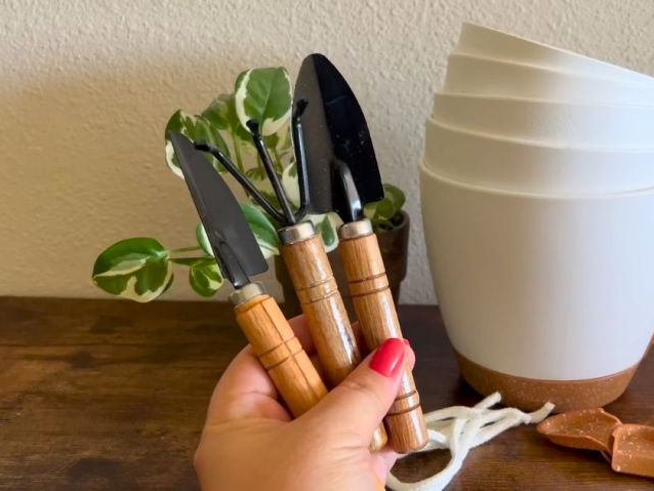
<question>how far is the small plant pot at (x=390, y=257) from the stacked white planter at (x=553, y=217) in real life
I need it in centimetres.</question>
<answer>~16.2 cm</answer>
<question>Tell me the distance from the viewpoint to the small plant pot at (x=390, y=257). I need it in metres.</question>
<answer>~0.657 m</answer>
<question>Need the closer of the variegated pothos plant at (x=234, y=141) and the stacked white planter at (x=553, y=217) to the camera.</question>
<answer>the stacked white planter</answer>
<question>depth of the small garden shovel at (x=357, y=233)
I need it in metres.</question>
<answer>~0.477 m</answer>
